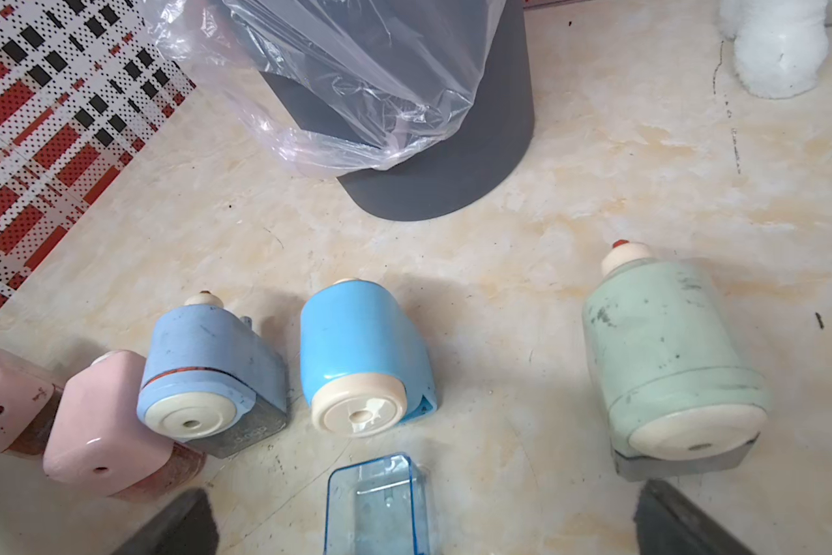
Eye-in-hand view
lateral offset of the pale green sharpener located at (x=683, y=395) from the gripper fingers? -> It comes to 0.092 metres right.
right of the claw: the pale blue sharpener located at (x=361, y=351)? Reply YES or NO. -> NO.
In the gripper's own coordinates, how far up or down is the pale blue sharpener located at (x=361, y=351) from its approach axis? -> The gripper should go 0.046 metres down.
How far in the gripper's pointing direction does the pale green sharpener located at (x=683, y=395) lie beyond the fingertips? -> Something like 0.059 metres.
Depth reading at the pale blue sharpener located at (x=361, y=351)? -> That's 0.222 metres.
